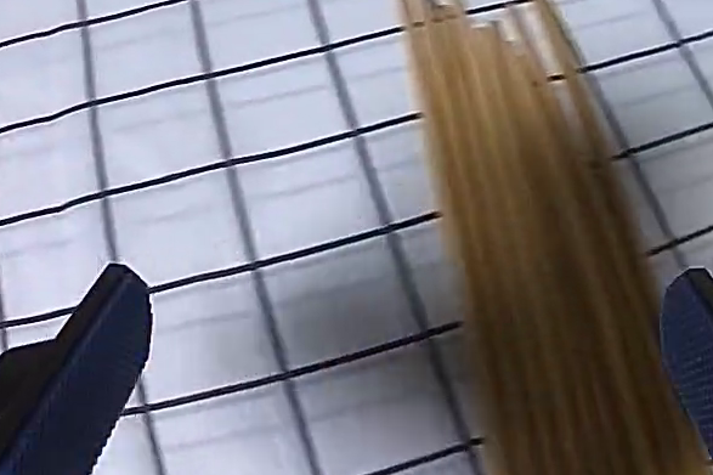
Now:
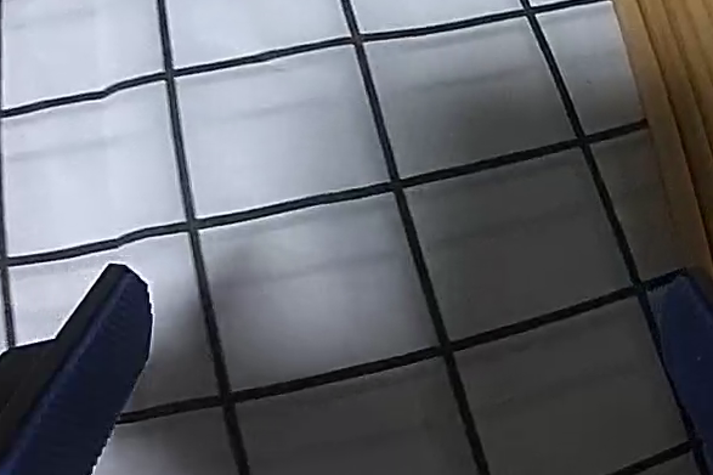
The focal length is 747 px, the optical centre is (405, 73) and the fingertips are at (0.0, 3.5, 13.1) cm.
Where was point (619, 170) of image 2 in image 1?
[416, 251]
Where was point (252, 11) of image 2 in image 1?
[159, 145]
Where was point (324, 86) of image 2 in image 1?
[208, 198]
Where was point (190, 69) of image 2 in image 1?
[118, 189]
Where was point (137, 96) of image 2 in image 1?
[84, 209]
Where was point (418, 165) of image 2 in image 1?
[271, 251]
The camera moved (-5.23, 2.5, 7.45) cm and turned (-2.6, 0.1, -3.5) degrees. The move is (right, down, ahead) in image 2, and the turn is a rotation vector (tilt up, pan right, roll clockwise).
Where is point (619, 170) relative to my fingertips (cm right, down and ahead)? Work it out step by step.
Match in image 1: (416, 251)
Lens distortion: small
Without the rotation = (416, 251) rotated by (2.6, -0.1, 3.5) degrees = (405, 216)
Disparity in x = 405 - 619 = -214 px
Pixels from centre = 405 - 405 = 0 px
Depth = (focal length × move right - pixels from centre × move ahead) / disparity = (747 × (-5.23) - 0 × 7.45) / (-214) = (-3906.81 - 0) / (-214) = -3906.81 / (-214) = 18.3 cm
Right of the camera ≈ 5.4 cm
Down from the camera ≈ 2.5 cm
From the fingertips = (right, down, depth) - fingertips = (5.4, 2.5, 18.3) - (0.0, 3.5, 13.1) = (5.4, -1.0, 5.2) cm
Between the fingers? no
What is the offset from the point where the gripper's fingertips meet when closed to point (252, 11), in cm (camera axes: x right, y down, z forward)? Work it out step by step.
Match in image 1: (159, 145)
Lens distortion: too large to triangulate
Depth by eye ≈ 18.9 cm
Right of the camera = (x - centre x) × depth / focal length = (252 - 405) × 18.9 / 747 = -3.9 cm
Down from the camera = (y - centre y) × depth / focal length = (11 - 73) × 18.9 / 747 = -1.6 cm
From the fingertips = (right, down, depth) - fingertips = (-3.9, -1.6, 18.9) - (0.0, 3.5, 13.1) = (-3.9, -5.1, 5.8) cm
Between the fingers? no
